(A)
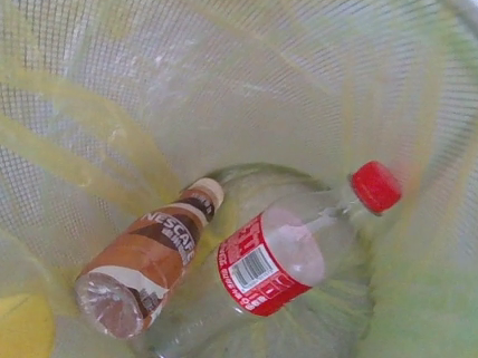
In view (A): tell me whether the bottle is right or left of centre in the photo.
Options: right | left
left
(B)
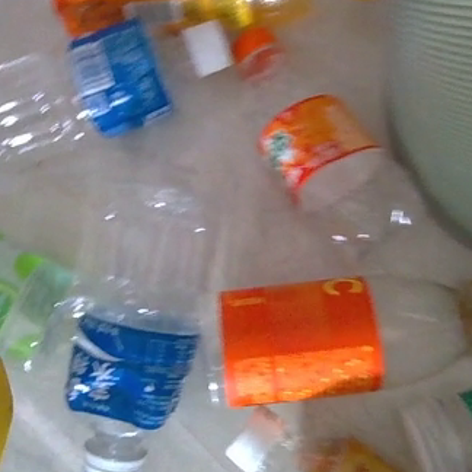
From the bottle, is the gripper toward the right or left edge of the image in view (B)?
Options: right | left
left
